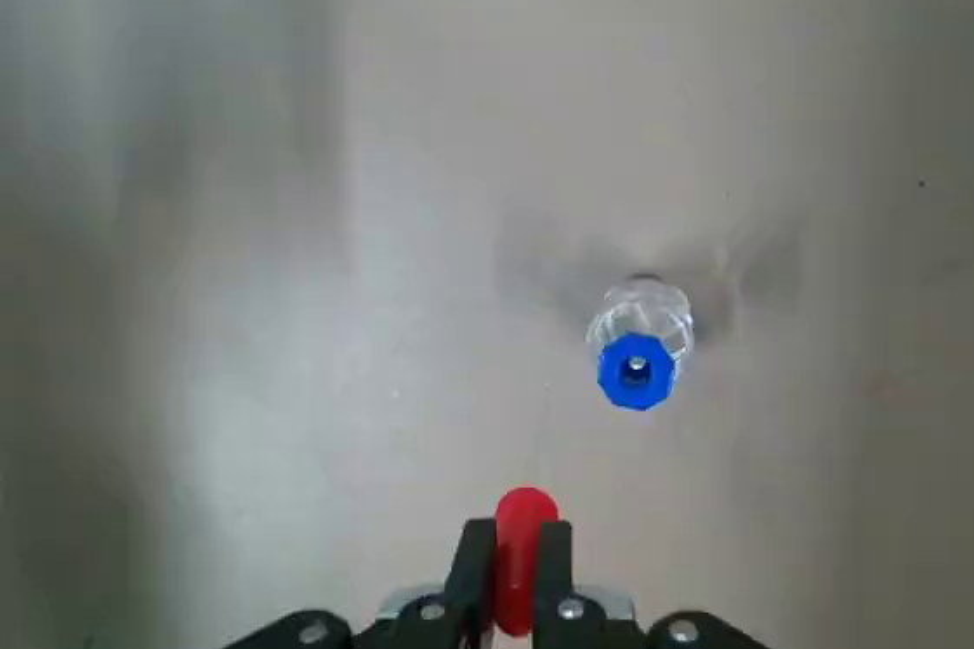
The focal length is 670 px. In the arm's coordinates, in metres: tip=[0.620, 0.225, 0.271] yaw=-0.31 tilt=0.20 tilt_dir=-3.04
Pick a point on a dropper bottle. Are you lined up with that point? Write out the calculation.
Dropper bottle: pixel (638, 344)
Going straight down, the gripper lands at: (602, 371)
Error right in the image ≈ 0.016 m
Error up in the image ≈ 0.013 m
Image right, in the arm's axes = (cos(yaw), sin(yaw)) = (cos(-0.31), sin(-0.31)) = (0.952, -0.305)
Image up, in the arm's axes = (-sin(yaw), cos(yaw)) = (0.305, 0.952)
Move = error right × image right + error up × image up = 0.016 × (0.952, -0.305) + 0.013 × (0.305, 0.952) = (0.019, 0.007) m
Goal = tip + move = (0.620, 0.225) + (0.019, 0.007) = (0.639, 0.232) m
Length of the move = √(0.019² + 0.007²) = 0.02025 m
Lined up (within 0.02 m)? 0.02025 ≥ 0.02, so no
